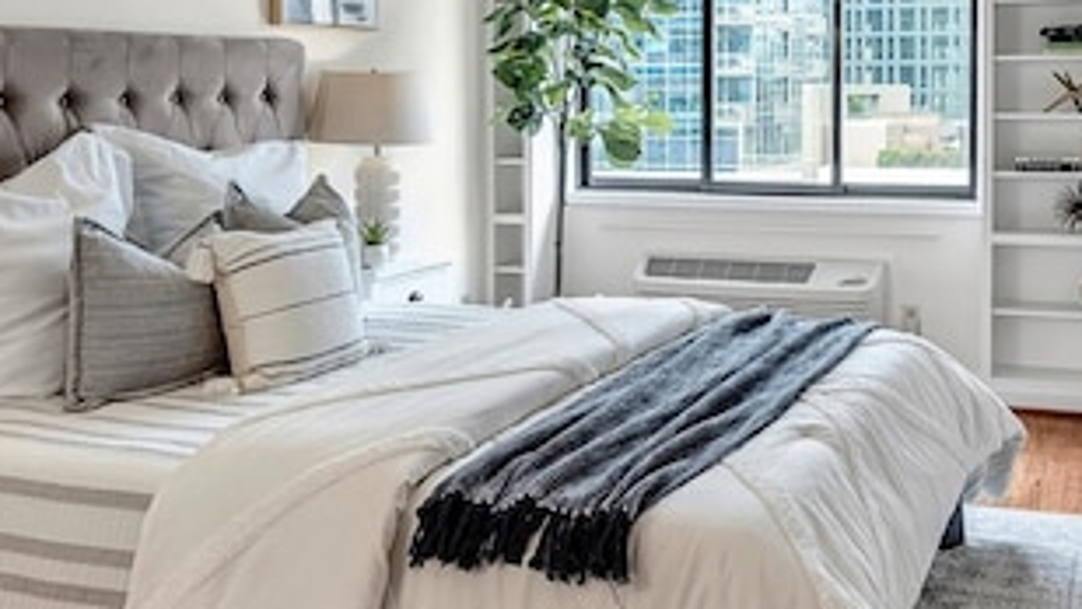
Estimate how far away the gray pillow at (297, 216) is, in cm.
417.6
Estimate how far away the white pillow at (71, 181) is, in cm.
366.4
